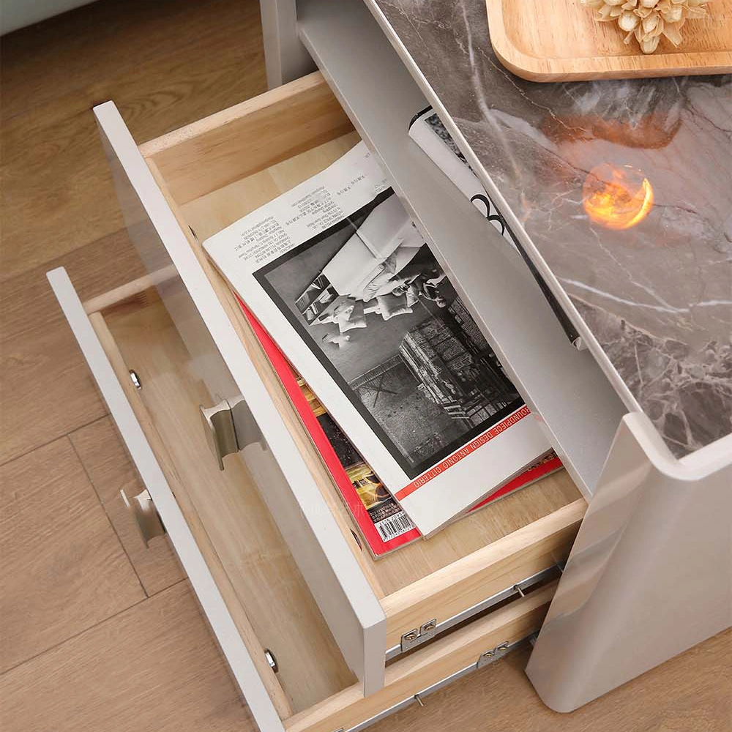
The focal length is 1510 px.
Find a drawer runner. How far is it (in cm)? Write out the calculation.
Location: (470, 612)
Edges: (386, 653), (564, 565)
Apparent size = √((564 − 386)² + (653 − 565)²) = 199 px
Physical size ≈ 13.8 cm
Depth = focal length × physical size ÷ apparent size = 1510 × 13.8 ÷ 199 = 104.7 cm
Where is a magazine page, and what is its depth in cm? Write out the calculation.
Location: (382, 339)
Edges: (282, 195), (490, 491)
Apparent size = √((490 − 282)² + (491 − 195)²) = 362 px
Physical size ≈ 27.0 cm
Depth = focal length × physical size ÷ apparent size = 1510 × 27.0 ÷ 362 = 112.6 cm
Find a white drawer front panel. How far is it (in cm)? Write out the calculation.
Location: (279, 454)
Edges: (99, 107), (380, 686)
Apparent size = √((380 − 99)² + (686 − 107)²) = 644 px
Physical size ≈ 44.6 cm
Depth = focal length × physical size ÷ apparent size = 1510 × 44.6 ÷ 644 = 104.6 cm
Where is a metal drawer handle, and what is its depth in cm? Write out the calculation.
Location: (229, 427)
Edges: (222, 469), (230, 399)
Apparent size = √((230 − 222)² + (469 − 399)²) = 70 px
Physical size ≈ 5.1 cm
Depth = focal length × physical size ÷ apparent size = 1510 × 5.1 ÷ 70 = 110.0 cm
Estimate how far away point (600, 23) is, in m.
0.97
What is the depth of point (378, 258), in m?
1.17
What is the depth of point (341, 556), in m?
0.97
